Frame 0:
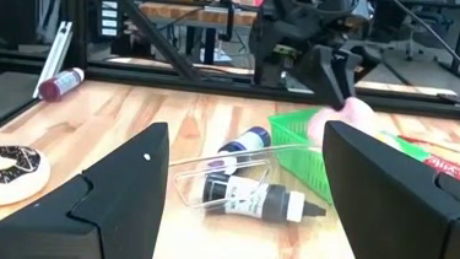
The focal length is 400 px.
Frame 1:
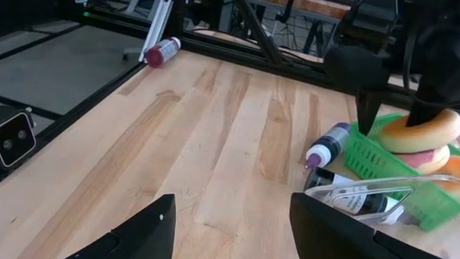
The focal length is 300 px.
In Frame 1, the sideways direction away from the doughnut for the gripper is left.
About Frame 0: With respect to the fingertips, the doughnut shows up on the left side of the frame.
